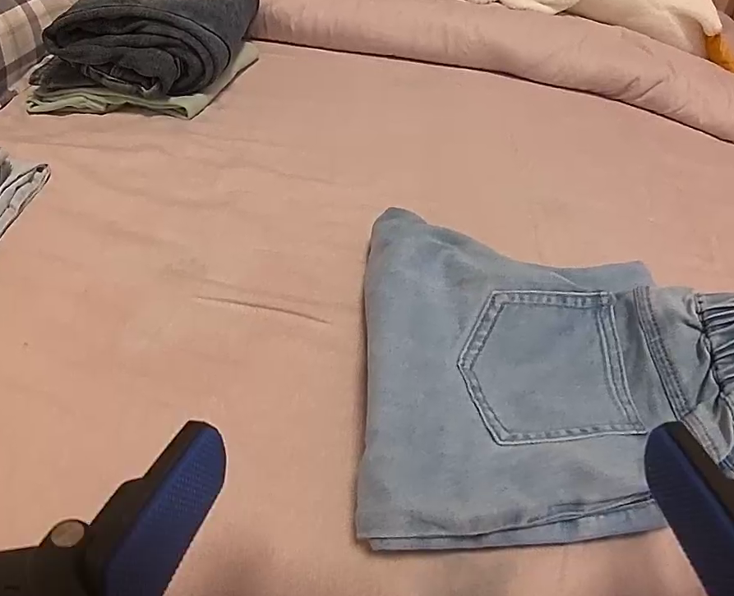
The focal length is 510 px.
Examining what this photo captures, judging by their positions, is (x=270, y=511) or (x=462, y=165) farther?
(x=462, y=165)

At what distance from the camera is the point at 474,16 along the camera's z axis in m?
0.604

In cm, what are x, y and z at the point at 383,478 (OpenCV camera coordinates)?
(0.6, 8.9, 23.8)

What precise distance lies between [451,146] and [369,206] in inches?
5.35

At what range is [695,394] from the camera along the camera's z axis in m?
0.233

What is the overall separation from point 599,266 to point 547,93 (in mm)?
374

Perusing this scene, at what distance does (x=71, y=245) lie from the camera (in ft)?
1.115

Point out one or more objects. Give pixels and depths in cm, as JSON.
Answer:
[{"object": "pink bed", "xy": [275, 206], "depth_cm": 38.7}, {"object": "light blue pants", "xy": [505, 387], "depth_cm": 26.8}]

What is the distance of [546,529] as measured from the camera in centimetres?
22.3

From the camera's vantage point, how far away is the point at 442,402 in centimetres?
26.2

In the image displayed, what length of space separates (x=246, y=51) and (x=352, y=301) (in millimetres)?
406

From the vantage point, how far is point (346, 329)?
0.311 m

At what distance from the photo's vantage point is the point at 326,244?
0.363m

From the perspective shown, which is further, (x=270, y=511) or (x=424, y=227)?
(x=424, y=227)

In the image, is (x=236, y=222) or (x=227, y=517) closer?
(x=227, y=517)

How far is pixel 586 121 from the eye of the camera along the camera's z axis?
22.08 inches

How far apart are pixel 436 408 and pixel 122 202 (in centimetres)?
29.7

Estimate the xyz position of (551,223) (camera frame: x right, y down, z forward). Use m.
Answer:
(0.155, -0.063, 0.406)
